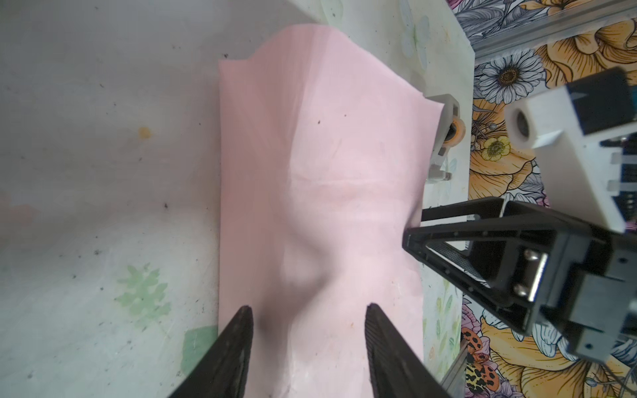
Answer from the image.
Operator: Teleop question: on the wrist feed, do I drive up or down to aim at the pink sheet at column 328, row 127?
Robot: Up
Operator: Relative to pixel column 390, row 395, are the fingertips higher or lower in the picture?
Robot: Higher
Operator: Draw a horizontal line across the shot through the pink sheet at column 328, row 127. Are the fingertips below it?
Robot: Yes
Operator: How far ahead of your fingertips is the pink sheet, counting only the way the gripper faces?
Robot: ~0.037 metres
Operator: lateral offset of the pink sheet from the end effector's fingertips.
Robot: Right by 0.009 metres
